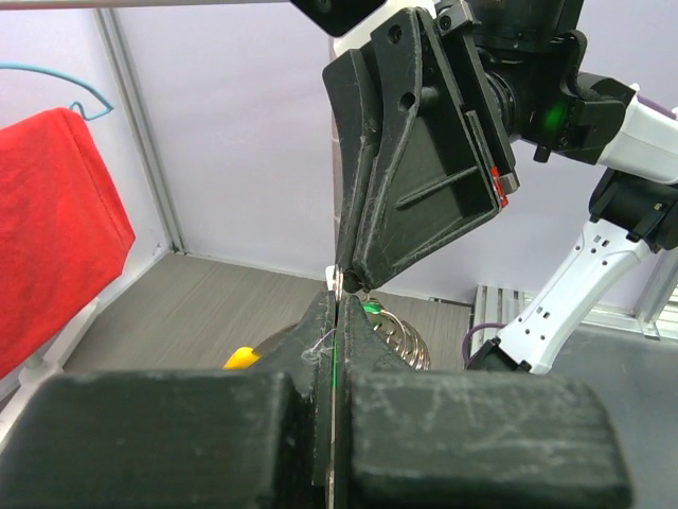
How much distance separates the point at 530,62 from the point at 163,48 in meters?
0.726

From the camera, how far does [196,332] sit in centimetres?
76.6

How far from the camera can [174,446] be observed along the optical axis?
1.25 inches

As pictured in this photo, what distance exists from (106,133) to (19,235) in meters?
0.355

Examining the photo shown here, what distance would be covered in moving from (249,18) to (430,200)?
654mm

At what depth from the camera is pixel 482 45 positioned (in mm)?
224

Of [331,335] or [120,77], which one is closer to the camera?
[331,335]

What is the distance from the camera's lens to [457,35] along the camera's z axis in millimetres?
183

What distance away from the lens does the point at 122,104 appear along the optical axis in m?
0.819

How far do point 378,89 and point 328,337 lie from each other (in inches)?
5.43

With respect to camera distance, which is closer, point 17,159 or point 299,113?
point 17,159

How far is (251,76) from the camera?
2.415ft

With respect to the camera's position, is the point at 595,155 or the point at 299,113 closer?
the point at 595,155

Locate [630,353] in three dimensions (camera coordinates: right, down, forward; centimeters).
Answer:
(48.8, 16.2, 68.7)

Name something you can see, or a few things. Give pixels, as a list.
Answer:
- green key (371,309)

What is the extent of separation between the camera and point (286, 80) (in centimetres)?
72.1

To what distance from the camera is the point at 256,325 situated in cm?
77.9

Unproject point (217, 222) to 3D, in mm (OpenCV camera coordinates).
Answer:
(-280, -79, 955)
